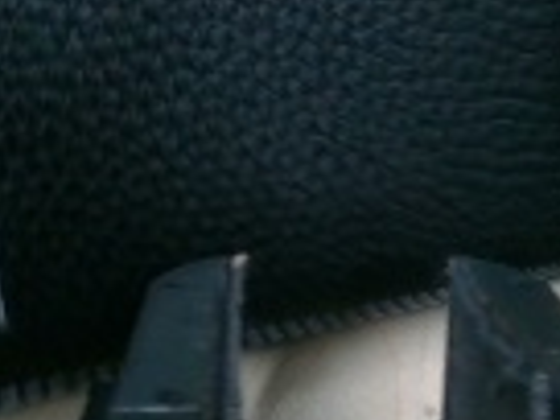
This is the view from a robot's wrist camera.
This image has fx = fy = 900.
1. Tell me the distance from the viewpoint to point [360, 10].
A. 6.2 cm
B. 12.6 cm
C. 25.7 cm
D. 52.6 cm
B
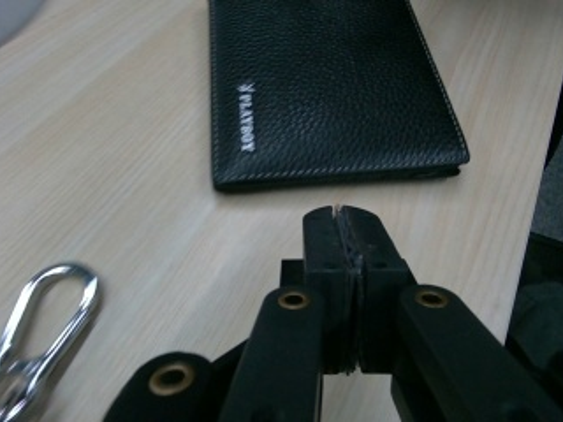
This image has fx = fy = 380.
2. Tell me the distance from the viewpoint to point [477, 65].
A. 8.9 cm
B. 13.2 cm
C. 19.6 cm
C
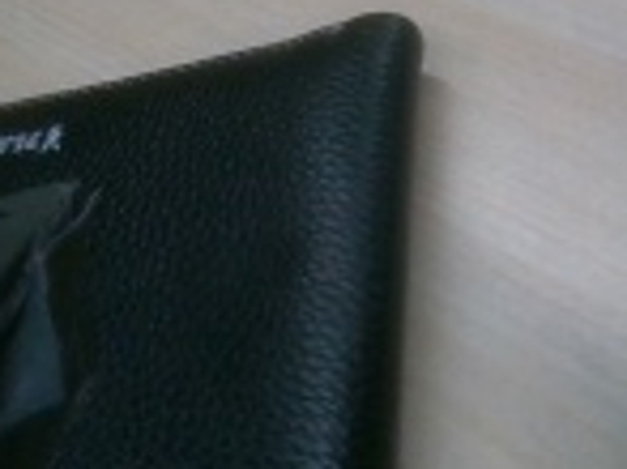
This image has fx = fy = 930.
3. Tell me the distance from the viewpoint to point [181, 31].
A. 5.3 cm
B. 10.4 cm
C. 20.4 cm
C
